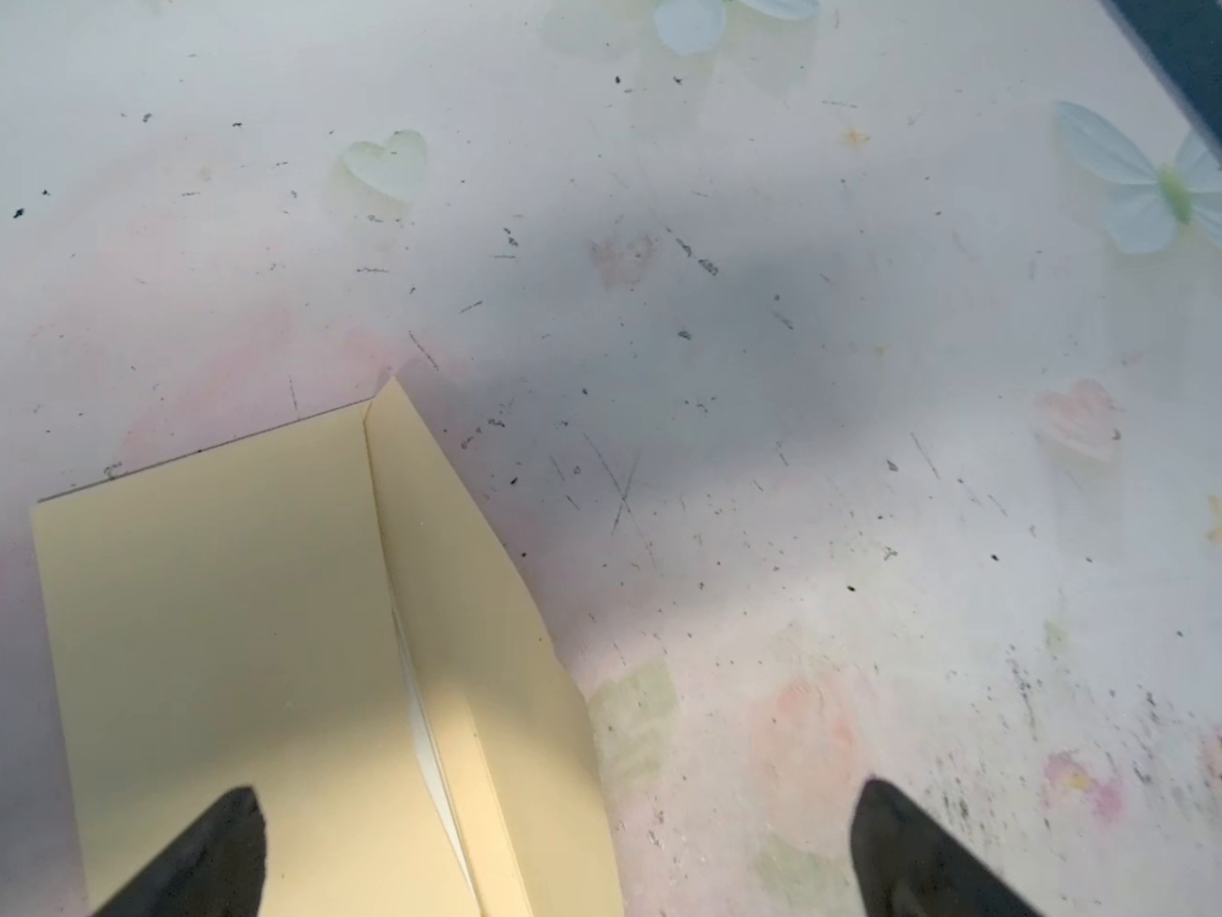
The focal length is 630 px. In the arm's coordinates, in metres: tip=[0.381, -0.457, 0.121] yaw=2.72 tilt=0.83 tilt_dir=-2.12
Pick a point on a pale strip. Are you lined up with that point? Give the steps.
Pale strip: pixel (434, 771)
Going straight down, the gripper lands at: (498, 753)
Offset right in the image: about -0.020 m
Offset up in the image: about -0.005 m
Image right, in the arm's axes = (cos(yaw), sin(yaw)) = (cos(2.72), sin(2.72)) = (-0.912, 0.409)
Image up, in the arm's axes = (-sin(yaw), cos(yaw)) = (-0.409, -0.912)
Move = offset right * image right + offset up * image up = -0.020 * (-0.912, 0.409) + (-0.005) * (-0.409, -0.912) = (0.020, -0.004) m
Target = tip + move = (0.381, -0.457) + (0.020, -0.004) = (0.401, -0.461) m
Length of the move = sqrt(0.020^2 + (-0.004)^2) = 0.02040 m
Lined up (within 0.02 m)? 0.02040 >= 0.02, so no
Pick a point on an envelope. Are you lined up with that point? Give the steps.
Envelope: pixel (261, 660)
Going straight down, the gripper lands at: (498, 753)
Offset right in the image: about -0.075 m
Offset up in the image: about 0.026 m
Image right, in the arm's axes = (cos(yaw), sin(yaw)) = (cos(2.72), sin(2.72)) = (-0.912, 0.409)
Image up, in the arm's axes = (-sin(yaw), cos(yaw)) = (-0.409, -0.912)
Move = offset right * image right + offset up * image up = -0.075 * (-0.912, 0.409) + 0.026 * (-0.409, -0.912) = (0.058, -0.054) m
Target = tip + move = (0.381, -0.457) + (0.058, -0.054) = (0.439, -0.511) m
Length of the move = sqrt(0.058^2 + (-0.054)^2) = 0.079 m
Lined up (within 0.02 m)? 0.079 >= 0.02, so no
